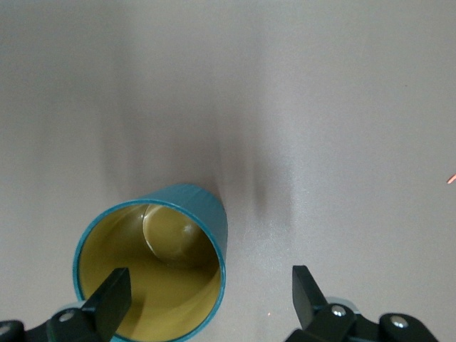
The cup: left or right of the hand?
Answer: Looks like left.
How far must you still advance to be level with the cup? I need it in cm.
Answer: Estimated 6.4 cm.
